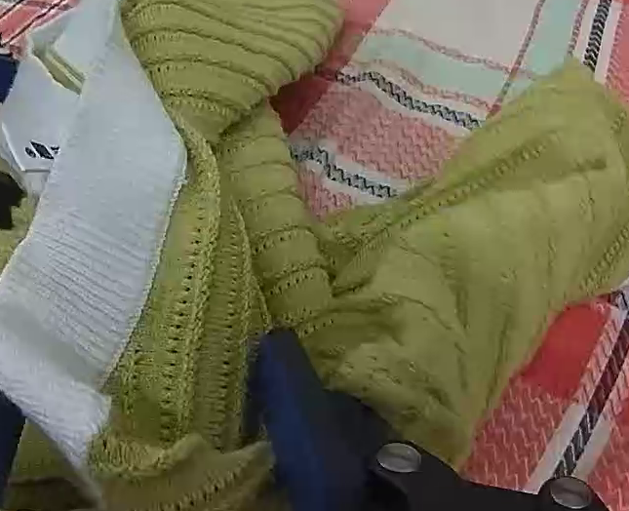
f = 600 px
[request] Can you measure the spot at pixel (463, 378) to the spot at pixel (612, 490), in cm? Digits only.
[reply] 6.9
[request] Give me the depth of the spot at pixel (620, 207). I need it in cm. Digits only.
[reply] 16.8
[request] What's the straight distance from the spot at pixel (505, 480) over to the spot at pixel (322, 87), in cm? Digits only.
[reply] 18.8
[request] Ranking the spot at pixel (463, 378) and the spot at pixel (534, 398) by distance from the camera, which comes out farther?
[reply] spot at pixel (534, 398)
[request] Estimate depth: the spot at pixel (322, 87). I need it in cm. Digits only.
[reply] 27.3
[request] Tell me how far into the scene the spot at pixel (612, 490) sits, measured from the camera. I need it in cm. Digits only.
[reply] 15.3
